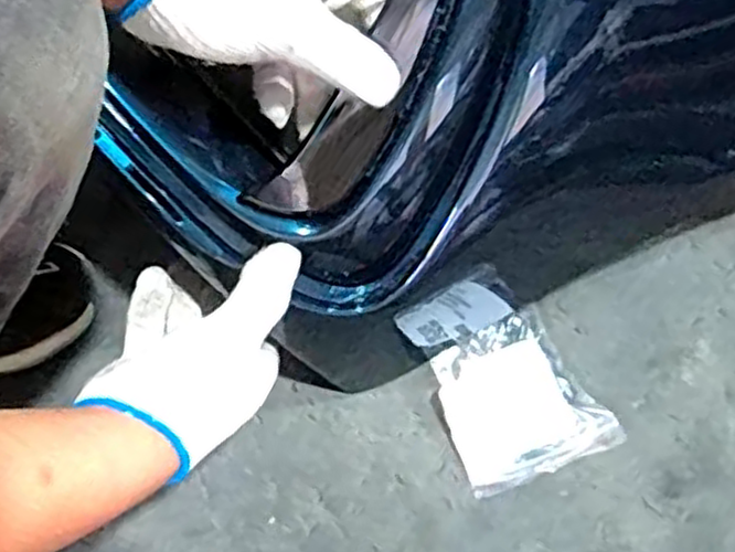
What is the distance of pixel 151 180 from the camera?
0.430 metres

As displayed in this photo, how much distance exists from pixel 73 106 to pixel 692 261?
0.521 metres

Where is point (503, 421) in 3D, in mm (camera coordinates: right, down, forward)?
(93, 100, 569)

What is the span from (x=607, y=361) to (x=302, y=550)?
0.256 meters

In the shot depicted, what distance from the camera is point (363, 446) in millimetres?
562

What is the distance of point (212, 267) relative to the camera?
45.7 cm

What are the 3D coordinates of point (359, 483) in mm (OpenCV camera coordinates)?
(-6, 139, 546)

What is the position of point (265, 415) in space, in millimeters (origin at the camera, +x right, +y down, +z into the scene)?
(-72, 98, 561)

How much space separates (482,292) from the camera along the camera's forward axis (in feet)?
1.965

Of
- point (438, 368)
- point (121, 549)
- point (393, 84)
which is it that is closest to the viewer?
point (393, 84)

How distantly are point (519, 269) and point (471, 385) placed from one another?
0.100m

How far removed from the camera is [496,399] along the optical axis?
57.3 centimetres

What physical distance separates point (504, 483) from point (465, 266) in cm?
15.3

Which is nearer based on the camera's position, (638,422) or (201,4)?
(201,4)

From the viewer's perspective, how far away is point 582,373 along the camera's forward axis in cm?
59.3

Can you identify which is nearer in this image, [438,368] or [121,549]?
[121,549]

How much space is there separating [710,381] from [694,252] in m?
0.104

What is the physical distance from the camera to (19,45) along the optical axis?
215 millimetres

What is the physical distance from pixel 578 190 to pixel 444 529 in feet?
0.888

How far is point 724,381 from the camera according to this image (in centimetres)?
59.9

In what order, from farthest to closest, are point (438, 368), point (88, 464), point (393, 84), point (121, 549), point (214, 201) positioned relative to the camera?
point (438, 368) → point (121, 549) → point (214, 201) → point (393, 84) → point (88, 464)

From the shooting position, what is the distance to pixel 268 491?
542 mm

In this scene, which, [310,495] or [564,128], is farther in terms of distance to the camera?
[564,128]
